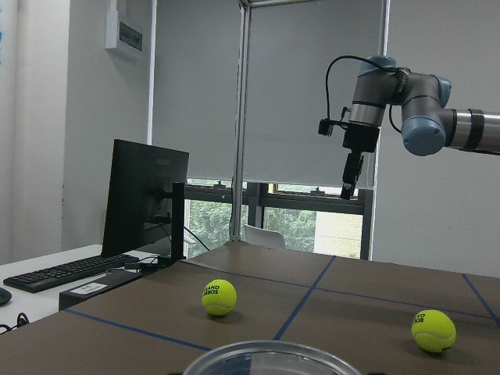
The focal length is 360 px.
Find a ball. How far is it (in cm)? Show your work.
Location: (433, 330)
Edges: (433, 310), (433, 352)
Span in pixels = 352 - 310 = 42 px
Actual span ≈ 6.7 cm
Depth = focal length * actual span / span in pixels = 360 * 6.7 / 42 = 57.4 cm
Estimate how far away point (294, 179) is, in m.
2.527
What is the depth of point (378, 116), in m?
0.800
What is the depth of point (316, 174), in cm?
248.6
